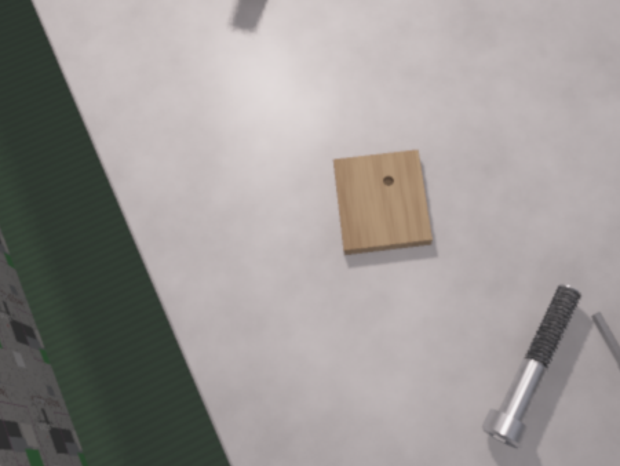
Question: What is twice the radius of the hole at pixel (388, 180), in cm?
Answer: 0.9

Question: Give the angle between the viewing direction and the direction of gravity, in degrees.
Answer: 19

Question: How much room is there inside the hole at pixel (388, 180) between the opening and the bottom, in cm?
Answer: 0.8

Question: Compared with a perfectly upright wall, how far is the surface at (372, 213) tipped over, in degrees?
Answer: 90

